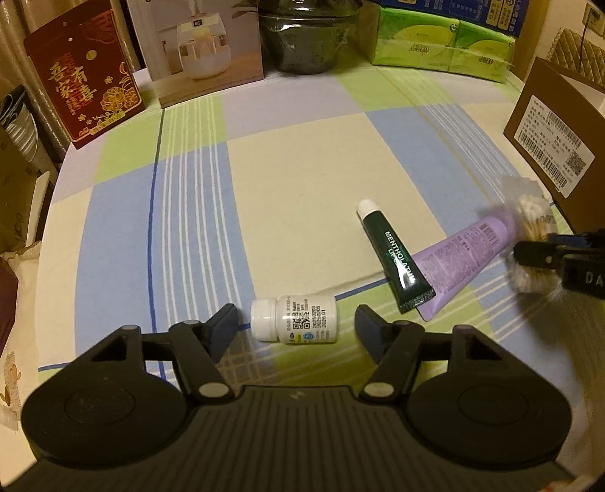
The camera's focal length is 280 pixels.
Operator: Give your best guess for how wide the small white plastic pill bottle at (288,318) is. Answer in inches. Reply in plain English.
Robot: The width of the small white plastic pill bottle at (288,318) is 1.0 inches.
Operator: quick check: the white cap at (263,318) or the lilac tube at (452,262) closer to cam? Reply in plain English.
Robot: Comparing the white cap at (263,318) and the lilac tube at (452,262), the smaller distance from the camera belongs to the white cap.
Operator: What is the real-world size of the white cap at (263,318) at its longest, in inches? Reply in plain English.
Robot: From one end to the other, the white cap at (263,318) is roughly 0.9 inches.
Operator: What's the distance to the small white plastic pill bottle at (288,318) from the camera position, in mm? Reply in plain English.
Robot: The small white plastic pill bottle at (288,318) has a depth from the camera of 139 millimetres.
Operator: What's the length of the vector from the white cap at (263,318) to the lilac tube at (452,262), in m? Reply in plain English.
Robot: A string stretched from the white cap at (263,318) to the lilac tube at (452,262) would measure 0.124 metres.
